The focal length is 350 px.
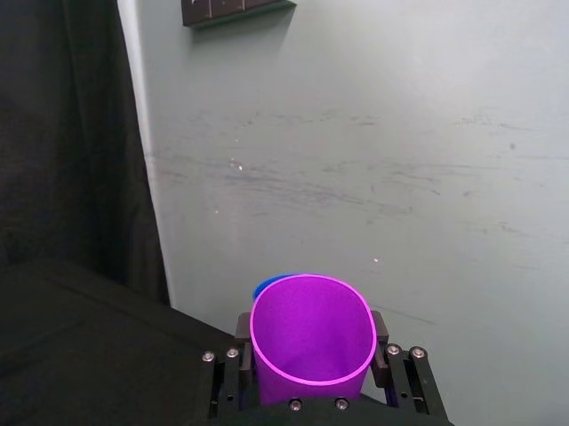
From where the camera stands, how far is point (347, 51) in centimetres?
57.4

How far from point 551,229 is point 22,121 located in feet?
3.014

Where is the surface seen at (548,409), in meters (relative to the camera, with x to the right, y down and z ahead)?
(0.394, 0.292, 0.518)

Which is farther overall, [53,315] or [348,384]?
[53,315]

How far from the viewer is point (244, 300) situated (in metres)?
0.875

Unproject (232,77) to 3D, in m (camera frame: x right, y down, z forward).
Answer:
(-0.108, -0.287, 0.734)

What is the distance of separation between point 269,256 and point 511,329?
18.28 inches

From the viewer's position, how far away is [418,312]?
1.985ft

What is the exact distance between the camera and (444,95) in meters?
0.502

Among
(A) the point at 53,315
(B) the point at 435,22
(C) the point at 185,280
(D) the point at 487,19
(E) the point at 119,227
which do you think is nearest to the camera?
(D) the point at 487,19

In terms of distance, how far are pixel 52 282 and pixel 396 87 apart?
2.273 ft

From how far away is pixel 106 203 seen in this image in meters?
0.846

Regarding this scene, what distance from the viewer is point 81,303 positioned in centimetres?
56.7

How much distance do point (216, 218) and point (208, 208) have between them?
36 mm

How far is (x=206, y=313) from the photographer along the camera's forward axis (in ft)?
3.235

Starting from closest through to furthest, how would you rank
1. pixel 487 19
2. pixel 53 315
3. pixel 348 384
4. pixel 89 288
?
pixel 348 384, pixel 487 19, pixel 53 315, pixel 89 288

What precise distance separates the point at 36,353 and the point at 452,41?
0.695 metres

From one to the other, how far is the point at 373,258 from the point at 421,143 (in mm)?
218

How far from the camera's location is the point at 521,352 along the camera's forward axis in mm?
521

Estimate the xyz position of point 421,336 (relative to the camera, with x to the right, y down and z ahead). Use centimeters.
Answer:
(24.2, 21.7, 61.1)

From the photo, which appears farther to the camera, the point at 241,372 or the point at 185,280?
the point at 185,280

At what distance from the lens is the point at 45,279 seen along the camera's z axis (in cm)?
65.5

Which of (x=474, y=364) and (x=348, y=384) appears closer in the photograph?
(x=348, y=384)
